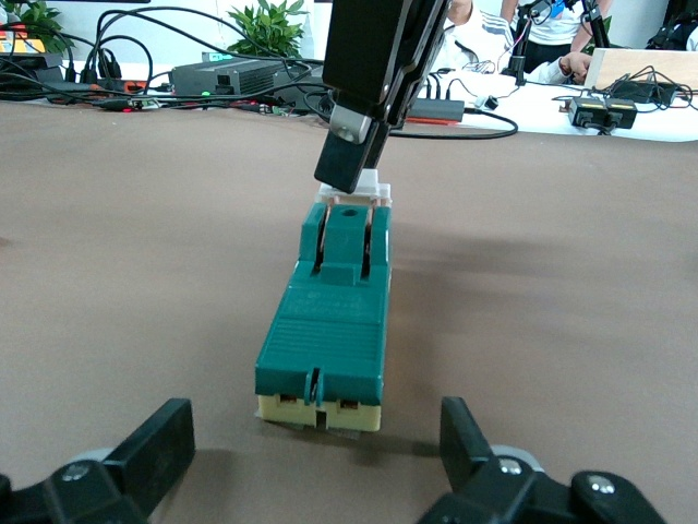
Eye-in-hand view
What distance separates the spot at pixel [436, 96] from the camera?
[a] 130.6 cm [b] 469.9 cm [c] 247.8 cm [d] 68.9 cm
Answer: [d] 68.9 cm
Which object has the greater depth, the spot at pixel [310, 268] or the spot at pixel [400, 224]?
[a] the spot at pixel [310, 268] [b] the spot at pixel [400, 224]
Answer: [b] the spot at pixel [400, 224]
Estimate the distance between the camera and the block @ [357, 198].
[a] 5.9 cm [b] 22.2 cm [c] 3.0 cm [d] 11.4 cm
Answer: [b] 22.2 cm
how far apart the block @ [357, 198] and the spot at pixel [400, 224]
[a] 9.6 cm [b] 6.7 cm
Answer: [a] 9.6 cm
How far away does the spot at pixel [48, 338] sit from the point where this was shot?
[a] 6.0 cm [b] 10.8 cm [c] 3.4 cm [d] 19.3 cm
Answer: [d] 19.3 cm
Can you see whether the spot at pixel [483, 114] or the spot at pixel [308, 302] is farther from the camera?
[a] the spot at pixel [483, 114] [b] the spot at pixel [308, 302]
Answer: [a] the spot at pixel [483, 114]
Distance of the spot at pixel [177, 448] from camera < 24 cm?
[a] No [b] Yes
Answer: [b] Yes
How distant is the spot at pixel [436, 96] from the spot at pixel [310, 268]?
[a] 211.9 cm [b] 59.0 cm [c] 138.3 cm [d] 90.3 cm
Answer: [b] 59.0 cm
